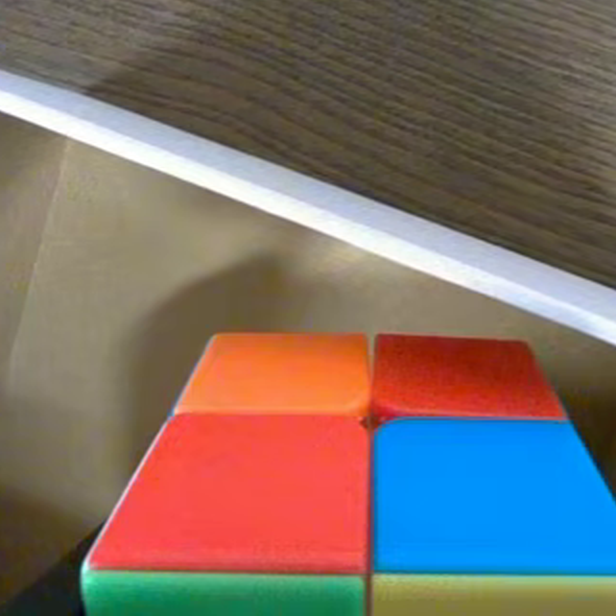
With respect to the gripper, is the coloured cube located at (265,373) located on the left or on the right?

left

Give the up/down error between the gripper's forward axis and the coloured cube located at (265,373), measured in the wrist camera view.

2.0 cm up

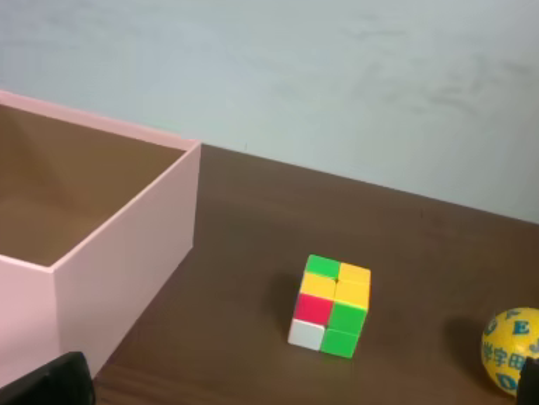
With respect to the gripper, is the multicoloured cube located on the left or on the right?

right

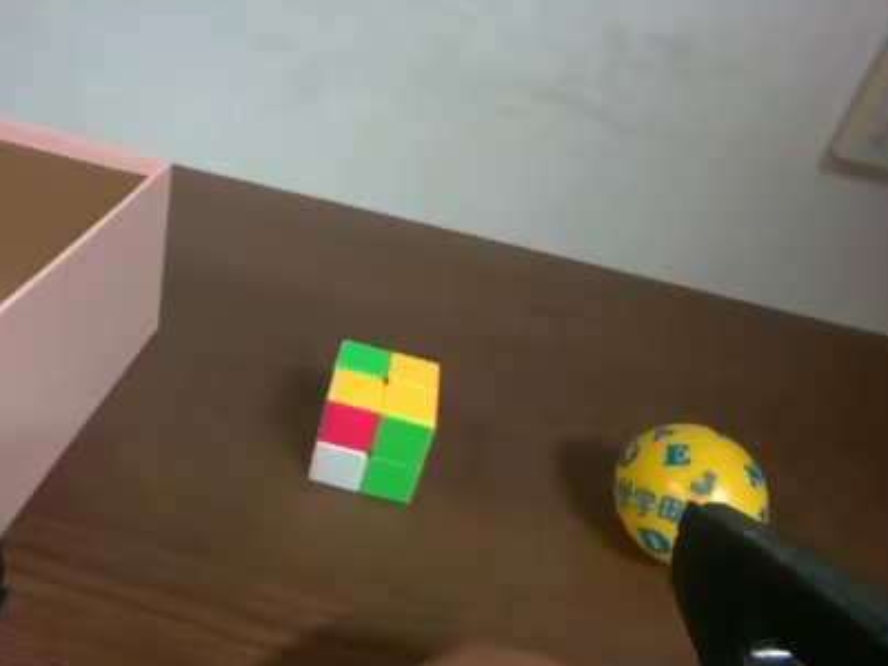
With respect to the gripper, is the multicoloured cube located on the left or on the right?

right

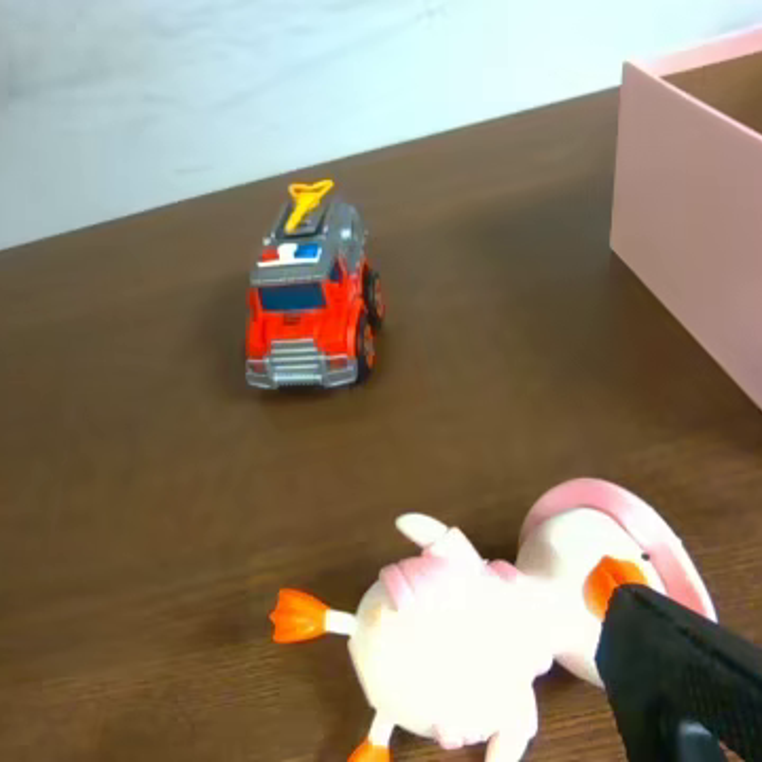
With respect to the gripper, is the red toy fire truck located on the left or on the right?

right

